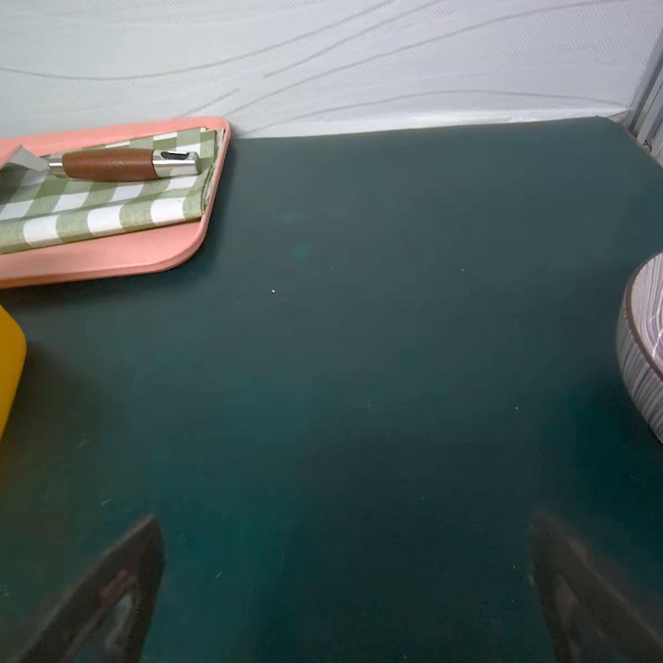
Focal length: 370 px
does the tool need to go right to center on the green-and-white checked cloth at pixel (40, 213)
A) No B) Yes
A
